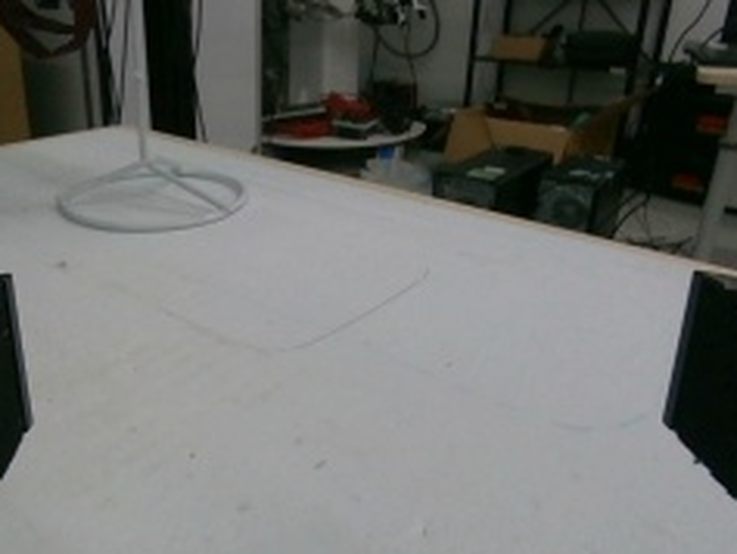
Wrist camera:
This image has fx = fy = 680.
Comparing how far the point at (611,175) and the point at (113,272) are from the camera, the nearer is the point at (113,272).
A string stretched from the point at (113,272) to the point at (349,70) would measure 10 ft.
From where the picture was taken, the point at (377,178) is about 10 ft away.
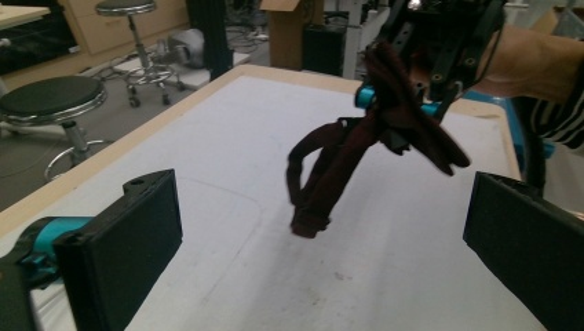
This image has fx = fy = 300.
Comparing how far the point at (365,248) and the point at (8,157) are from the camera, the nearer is the point at (365,248).
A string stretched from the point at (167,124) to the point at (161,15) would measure 9 ft.
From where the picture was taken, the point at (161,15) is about 9 ft away.
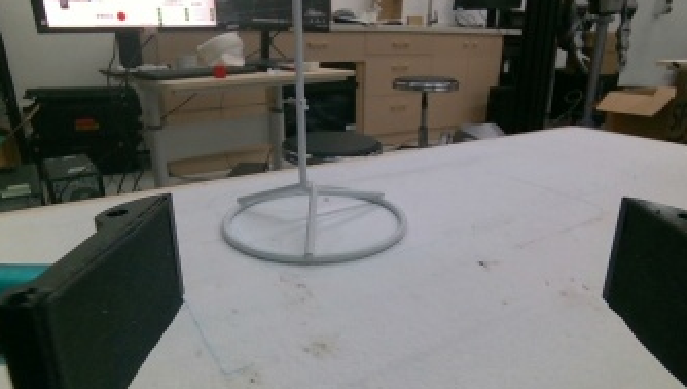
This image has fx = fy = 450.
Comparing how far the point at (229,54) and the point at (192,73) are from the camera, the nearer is the point at (192,73).
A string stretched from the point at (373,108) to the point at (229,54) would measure 4 ft.
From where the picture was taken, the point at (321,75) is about 5 ft away.
